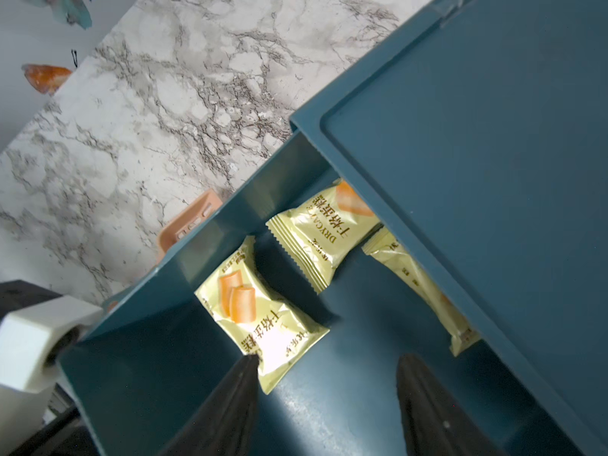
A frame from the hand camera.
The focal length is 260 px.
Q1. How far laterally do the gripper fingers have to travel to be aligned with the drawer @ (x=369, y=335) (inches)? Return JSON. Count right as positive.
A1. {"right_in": 1.1}

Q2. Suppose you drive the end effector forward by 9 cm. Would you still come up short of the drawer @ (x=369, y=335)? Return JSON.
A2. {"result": false}

